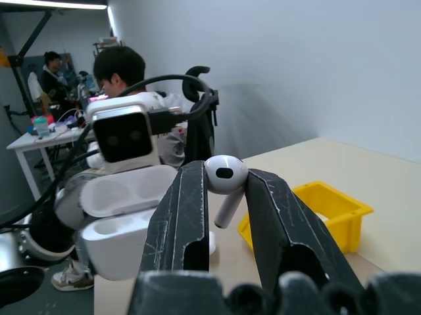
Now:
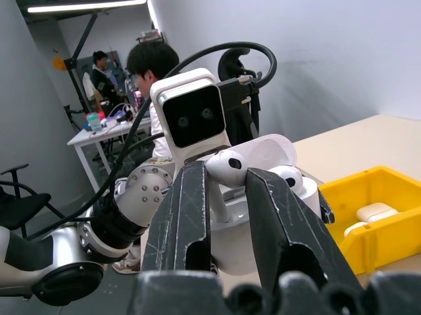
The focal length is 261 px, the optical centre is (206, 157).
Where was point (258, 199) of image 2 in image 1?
on the gripper
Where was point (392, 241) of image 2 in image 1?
hidden
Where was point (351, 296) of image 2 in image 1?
on the gripper
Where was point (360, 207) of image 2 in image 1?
hidden
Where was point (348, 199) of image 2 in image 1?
hidden
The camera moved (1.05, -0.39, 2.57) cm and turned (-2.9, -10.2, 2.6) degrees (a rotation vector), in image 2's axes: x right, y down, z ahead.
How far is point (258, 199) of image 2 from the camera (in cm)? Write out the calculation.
Match in image 1: it moves with the camera, so can't triangulate
Depth ≈ 7.9 cm
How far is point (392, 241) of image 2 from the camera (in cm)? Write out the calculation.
Match in image 1: hidden, so can't triangulate
Depth ≈ 30.1 cm
